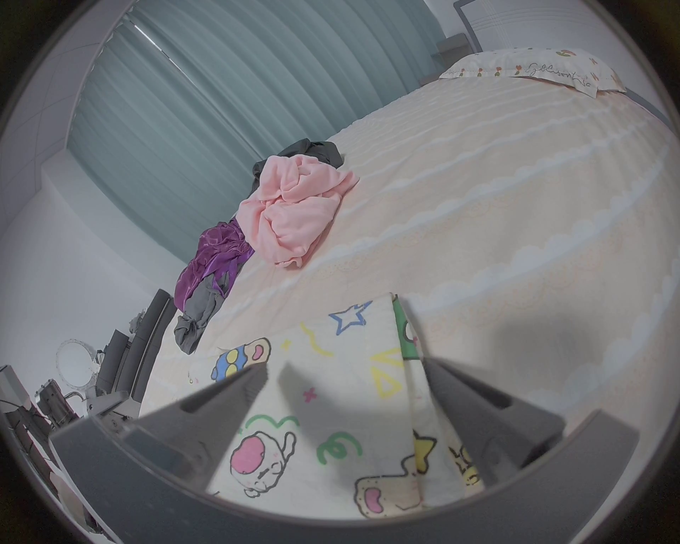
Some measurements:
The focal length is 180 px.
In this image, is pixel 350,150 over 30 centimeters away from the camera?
yep
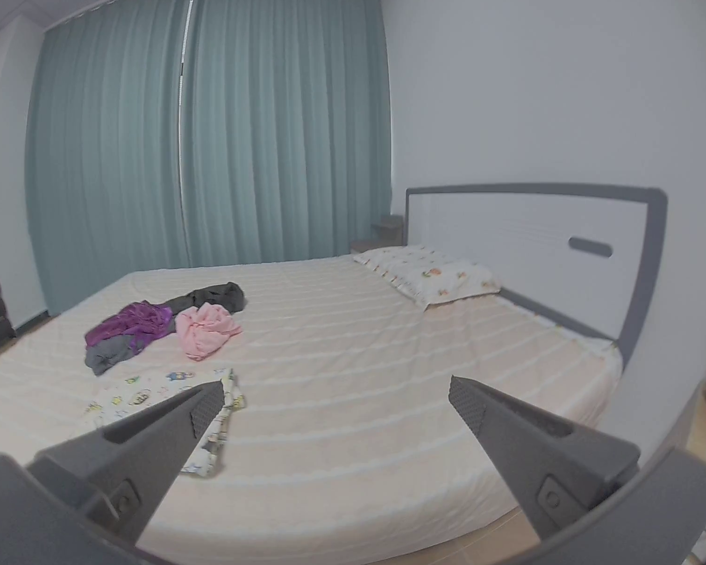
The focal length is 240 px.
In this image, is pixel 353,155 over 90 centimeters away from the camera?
yep
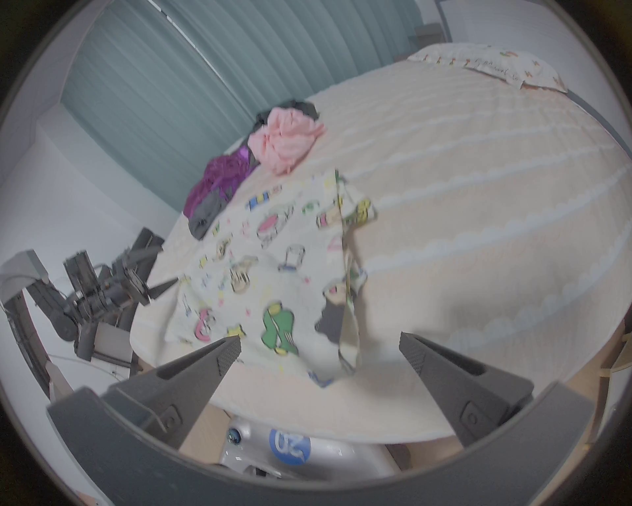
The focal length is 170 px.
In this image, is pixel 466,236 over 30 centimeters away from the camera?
nope
